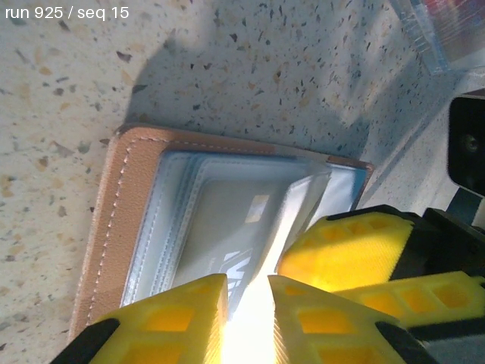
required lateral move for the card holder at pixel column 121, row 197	left
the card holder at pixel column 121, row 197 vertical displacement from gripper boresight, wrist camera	up: 0.036 m
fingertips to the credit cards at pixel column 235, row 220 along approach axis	0.016 m
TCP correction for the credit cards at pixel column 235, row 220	left: 0.004 m / up: 0.016 m
